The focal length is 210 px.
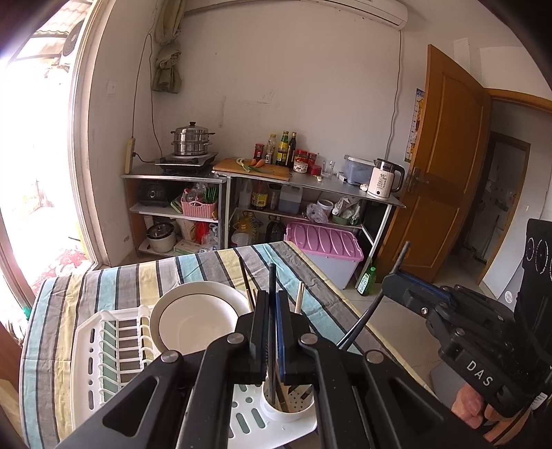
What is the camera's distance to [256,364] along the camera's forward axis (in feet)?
0.226

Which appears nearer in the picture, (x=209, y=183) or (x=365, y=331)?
(x=365, y=331)

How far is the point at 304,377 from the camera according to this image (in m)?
0.066

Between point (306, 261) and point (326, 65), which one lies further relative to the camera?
point (326, 65)

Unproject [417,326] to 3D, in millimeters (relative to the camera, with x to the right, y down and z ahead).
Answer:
(1090, 643, 1238)

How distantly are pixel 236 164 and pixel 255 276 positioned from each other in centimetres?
96.2

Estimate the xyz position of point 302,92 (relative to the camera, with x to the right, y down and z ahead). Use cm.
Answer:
(20.6, -107.6, 124.2)

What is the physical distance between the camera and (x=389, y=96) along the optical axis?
3.851ft

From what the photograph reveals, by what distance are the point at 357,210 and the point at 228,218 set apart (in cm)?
95.1

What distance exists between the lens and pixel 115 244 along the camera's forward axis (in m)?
1.166

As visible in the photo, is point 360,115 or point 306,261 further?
point 360,115

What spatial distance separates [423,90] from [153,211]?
2310 millimetres

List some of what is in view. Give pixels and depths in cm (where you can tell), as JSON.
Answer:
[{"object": "striped counter", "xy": [206, 266], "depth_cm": 48.1}, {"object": "drying rack", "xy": [103, 345]}, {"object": "dark chopstick", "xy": [272, 276]}, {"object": "white cup", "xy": [288, 407], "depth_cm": 20.2}]

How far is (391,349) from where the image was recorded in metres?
0.338

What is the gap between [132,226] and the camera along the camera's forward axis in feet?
4.316

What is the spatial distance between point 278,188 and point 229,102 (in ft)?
2.509

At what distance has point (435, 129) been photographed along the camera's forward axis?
3.111ft

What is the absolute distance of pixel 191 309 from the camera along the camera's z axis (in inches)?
11.60
